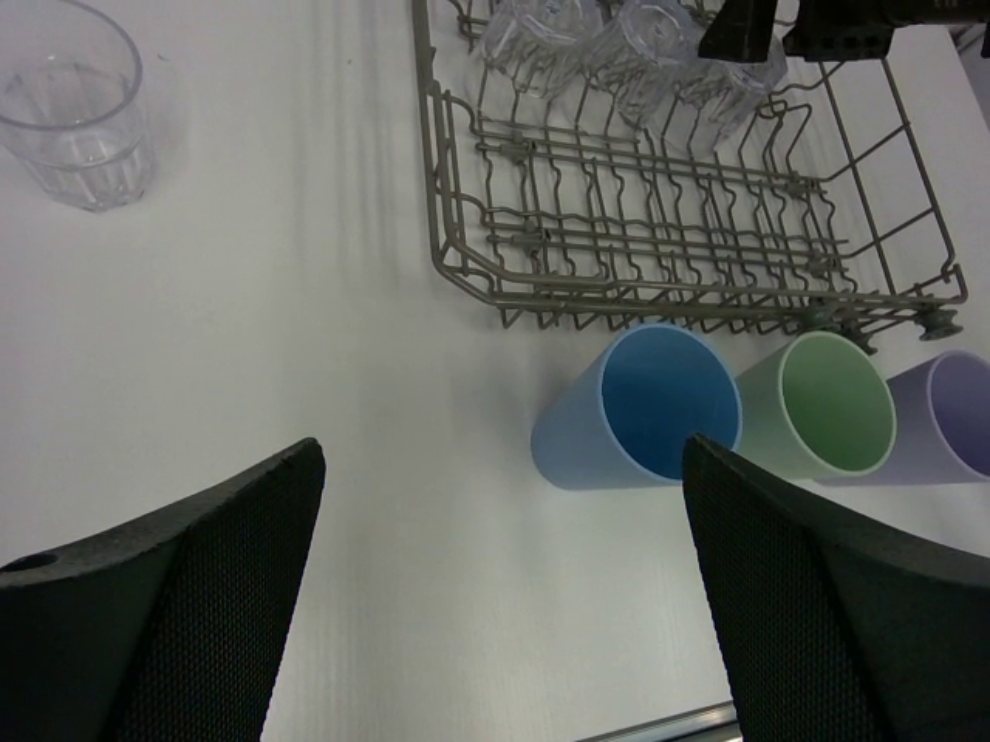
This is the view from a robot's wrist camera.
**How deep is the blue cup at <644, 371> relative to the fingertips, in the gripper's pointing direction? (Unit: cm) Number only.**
15.3

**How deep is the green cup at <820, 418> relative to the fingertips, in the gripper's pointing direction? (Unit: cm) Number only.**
15.0

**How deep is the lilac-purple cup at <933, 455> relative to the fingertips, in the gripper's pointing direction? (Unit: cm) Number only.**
11.9

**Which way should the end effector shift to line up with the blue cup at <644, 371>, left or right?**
right

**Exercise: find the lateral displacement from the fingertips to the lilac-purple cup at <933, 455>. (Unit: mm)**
right: 272

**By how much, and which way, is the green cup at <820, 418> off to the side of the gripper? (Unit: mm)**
right: 211

